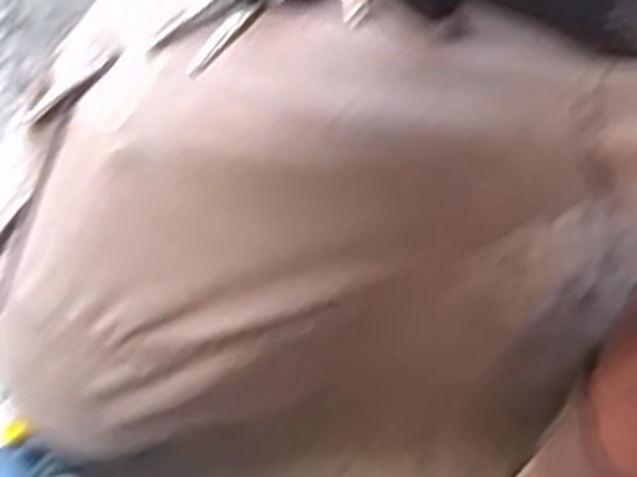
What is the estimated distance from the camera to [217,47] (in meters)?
0.431

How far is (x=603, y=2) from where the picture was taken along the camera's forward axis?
1.206ft

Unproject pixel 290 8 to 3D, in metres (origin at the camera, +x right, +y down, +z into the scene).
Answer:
(-0.010, -0.082, 0.420)

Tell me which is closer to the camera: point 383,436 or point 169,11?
point 169,11

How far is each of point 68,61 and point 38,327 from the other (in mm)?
113

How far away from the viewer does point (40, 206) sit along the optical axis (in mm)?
483

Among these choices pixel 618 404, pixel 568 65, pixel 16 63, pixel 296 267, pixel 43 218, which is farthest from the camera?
pixel 16 63

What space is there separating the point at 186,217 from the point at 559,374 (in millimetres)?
280

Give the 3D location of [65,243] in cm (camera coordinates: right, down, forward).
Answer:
(-10.4, 0.2, 47.7)

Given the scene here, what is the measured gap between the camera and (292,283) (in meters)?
0.444

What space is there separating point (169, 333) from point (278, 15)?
137 millimetres

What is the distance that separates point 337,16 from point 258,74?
34 mm

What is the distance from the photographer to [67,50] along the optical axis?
48.6 centimetres

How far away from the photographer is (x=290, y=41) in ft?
1.358

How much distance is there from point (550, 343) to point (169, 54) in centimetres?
30.6

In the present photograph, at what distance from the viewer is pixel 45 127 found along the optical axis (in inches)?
18.68

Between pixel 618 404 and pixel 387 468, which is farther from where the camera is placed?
pixel 387 468

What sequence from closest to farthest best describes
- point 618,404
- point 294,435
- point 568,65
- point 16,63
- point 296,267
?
point 568,65 → point 296,267 → point 618,404 → point 294,435 → point 16,63

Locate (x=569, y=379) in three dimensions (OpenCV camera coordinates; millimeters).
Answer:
(133, 75, 643)

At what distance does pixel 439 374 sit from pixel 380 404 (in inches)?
1.48

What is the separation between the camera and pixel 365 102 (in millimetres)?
394

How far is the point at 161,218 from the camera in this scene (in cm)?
45.0

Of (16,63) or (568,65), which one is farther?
(16,63)
